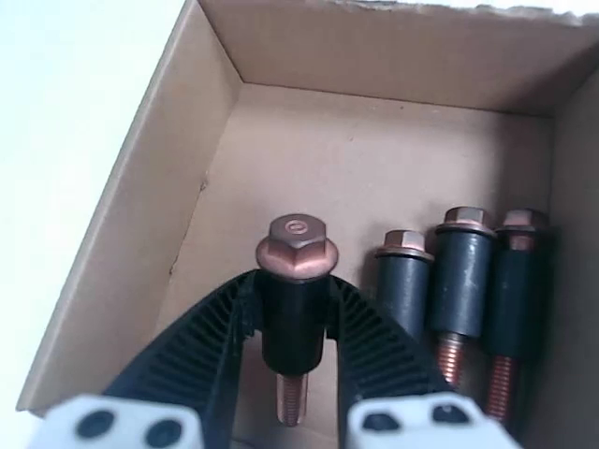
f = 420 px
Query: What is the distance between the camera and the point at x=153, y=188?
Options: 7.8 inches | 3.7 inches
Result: 7.8 inches
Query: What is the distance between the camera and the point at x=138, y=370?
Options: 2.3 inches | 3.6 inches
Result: 3.6 inches
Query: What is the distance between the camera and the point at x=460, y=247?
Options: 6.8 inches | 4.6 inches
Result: 6.8 inches
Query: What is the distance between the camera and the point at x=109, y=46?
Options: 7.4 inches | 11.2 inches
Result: 11.2 inches
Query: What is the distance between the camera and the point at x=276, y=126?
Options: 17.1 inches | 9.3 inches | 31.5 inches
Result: 9.3 inches
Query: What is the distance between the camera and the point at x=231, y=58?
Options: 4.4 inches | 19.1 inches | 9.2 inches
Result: 9.2 inches
